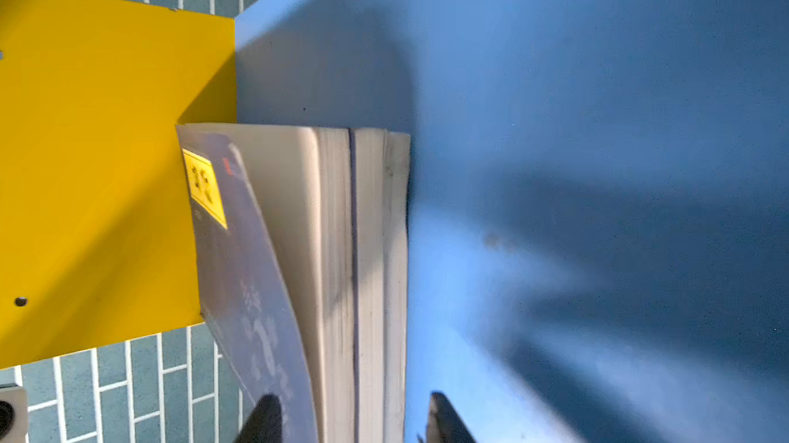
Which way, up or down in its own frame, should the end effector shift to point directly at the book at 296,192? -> Up.
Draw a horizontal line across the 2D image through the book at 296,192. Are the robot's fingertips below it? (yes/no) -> Yes.
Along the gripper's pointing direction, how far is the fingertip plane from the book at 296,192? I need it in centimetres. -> Approximately 4.1cm.
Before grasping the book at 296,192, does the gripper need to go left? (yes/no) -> yes
